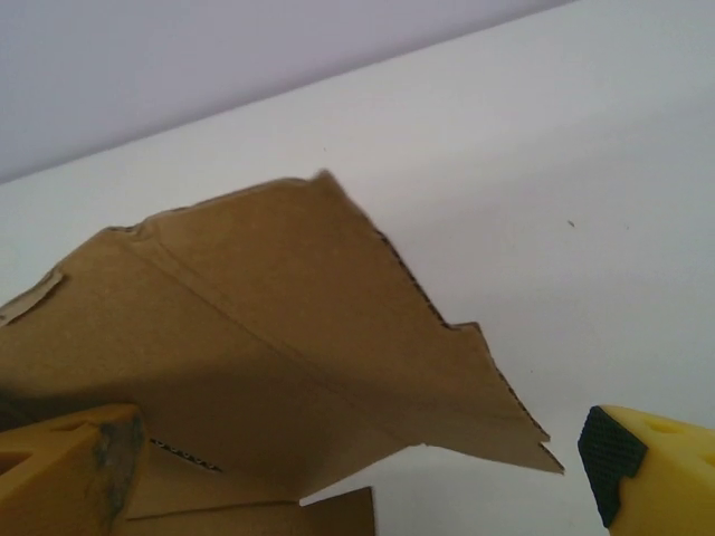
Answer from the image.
Measured from the camera, the closer of the point at <53, 375> and the point at <297, 169> is the point at <53, 375>.
From the camera's viewpoint, the closer of the point at <86, 362> and the point at <456, 475> is the point at <86, 362>.
Of the point at <680, 391> and the point at <86, 41>, the lower depth value goes to the point at <680, 391>.
Along the camera's viewing axis, the point at <127, 458> is 9.0cm out.
Taking depth into account, the point at <127, 458> and the point at <456, 475> are 16.1cm apart.
